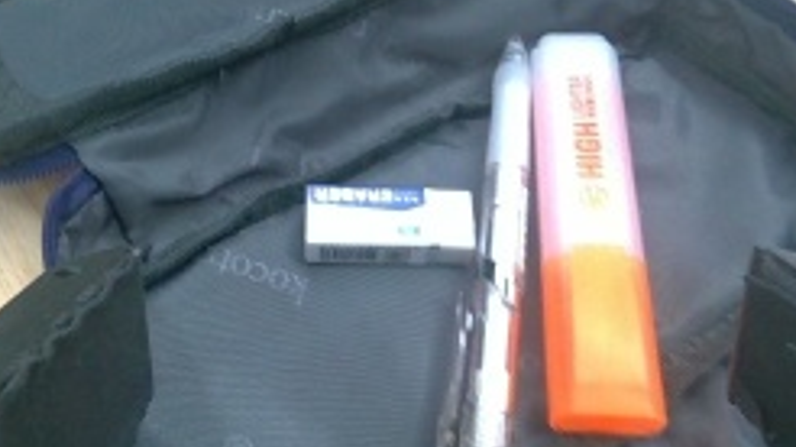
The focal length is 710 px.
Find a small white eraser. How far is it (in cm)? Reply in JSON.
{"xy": [389, 225], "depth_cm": 18.0}
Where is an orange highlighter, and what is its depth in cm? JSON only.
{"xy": [600, 289], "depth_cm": 16.0}
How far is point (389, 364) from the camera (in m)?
0.169
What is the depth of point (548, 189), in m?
0.181
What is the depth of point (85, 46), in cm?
19.5
